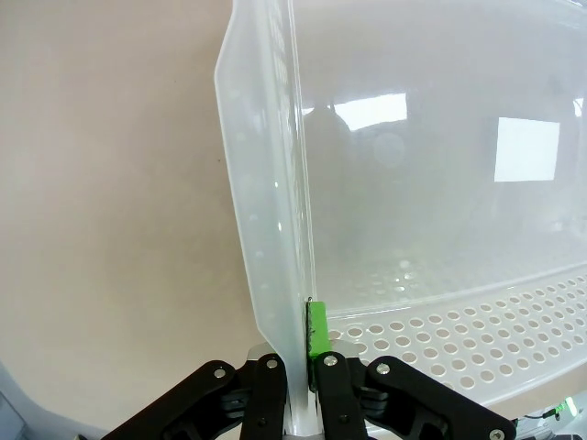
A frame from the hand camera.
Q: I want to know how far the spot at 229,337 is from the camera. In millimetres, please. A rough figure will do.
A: 252 mm.
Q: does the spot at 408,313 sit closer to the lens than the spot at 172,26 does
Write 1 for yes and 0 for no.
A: 0
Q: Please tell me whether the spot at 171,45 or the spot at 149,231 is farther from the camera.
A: The spot at 149,231.
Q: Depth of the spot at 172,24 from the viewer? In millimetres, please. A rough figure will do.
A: 163 mm.
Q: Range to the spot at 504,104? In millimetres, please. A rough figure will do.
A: 167 mm.
